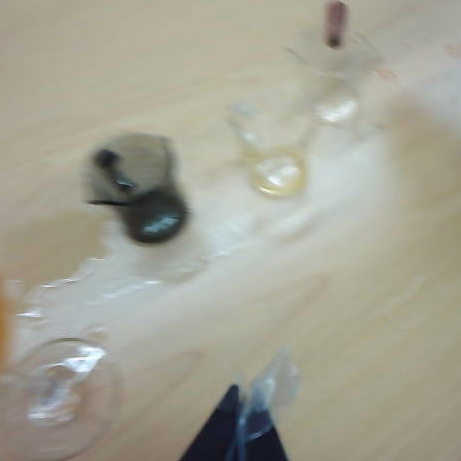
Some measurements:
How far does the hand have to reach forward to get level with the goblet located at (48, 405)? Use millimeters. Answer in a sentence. In the gripper's forward direction, the gap from the tips to the goblet located at (48, 405) measures 126 millimeters.
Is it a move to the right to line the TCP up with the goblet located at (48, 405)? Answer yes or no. No
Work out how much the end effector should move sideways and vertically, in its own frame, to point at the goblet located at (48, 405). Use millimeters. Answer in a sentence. The sideways and vertical offset from the gripper's axis to the goblet located at (48, 405) is 140 millimeters to the left and 157 millimeters down.
